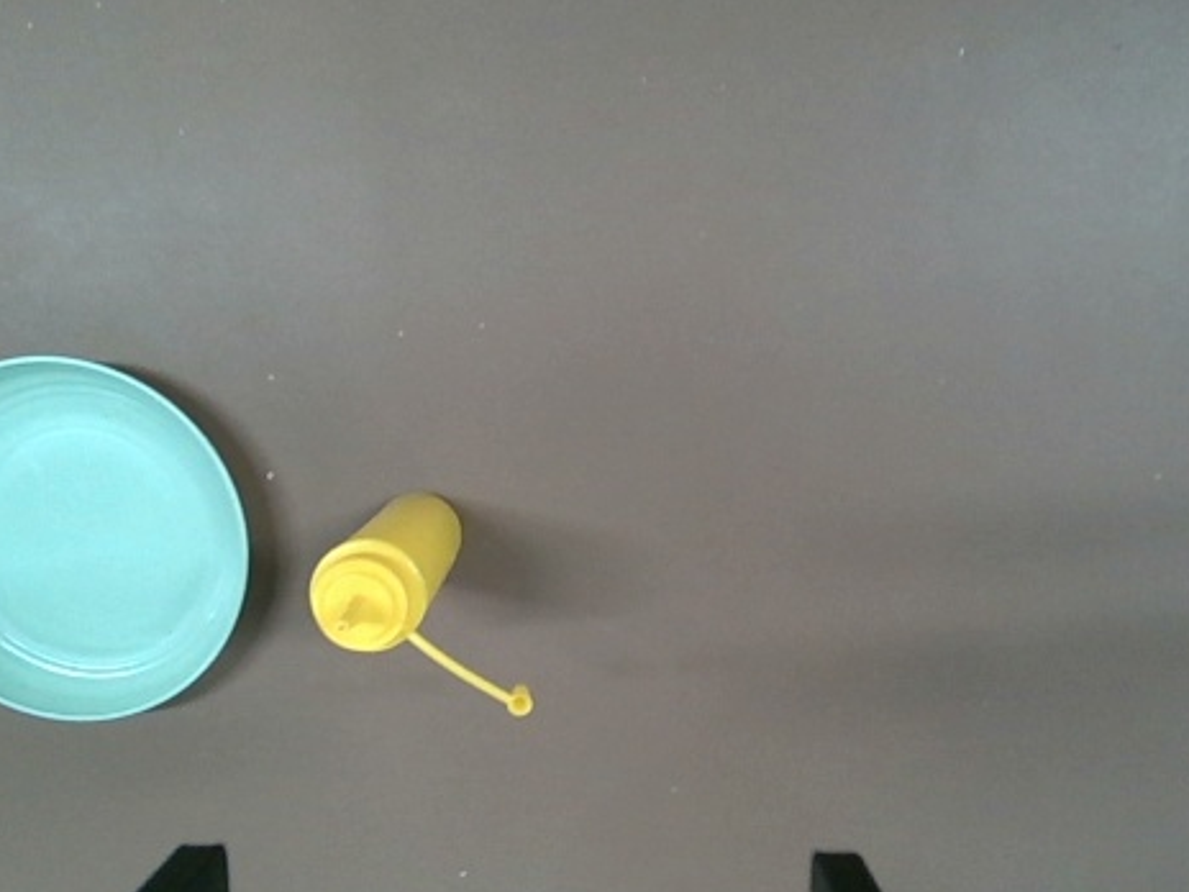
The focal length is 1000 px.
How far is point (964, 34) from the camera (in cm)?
48.8
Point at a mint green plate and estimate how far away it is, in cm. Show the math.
Pixel: (60, 521)
Edges: (62, 360), (62, 718)
Apparent size = 718 - 360 = 358 px
Real size: about 19.6 cm
Distance from the camera = focal length * real size / apparent size = 1000 * 19.6 / 358 = 54.7 cm
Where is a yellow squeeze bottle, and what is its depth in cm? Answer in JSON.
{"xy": [372, 585], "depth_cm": 39.4}
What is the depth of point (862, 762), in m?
0.561
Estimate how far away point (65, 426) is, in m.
0.529
